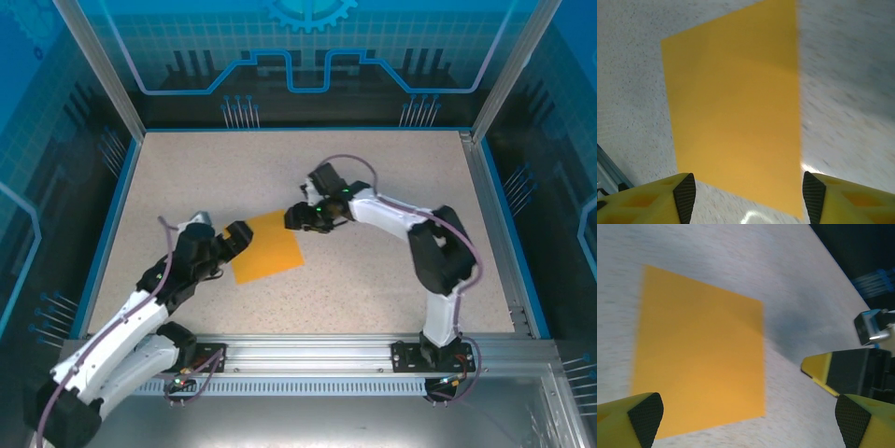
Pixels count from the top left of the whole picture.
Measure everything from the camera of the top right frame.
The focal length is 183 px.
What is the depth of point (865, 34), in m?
0.12
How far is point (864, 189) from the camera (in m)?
0.07
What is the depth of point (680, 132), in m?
0.26
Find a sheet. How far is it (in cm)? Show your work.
Position in the image: (736, 107)
Endpoints: (729, 14), (733, 192)
Span in the image = sqrt((733 - 729)**2 + (192 - 14)**2) = 178 px
Real span ~ 19.3 cm
Depth = focal length * real span / span in the image = 183 * 19.3 / 178 = 19.8 cm
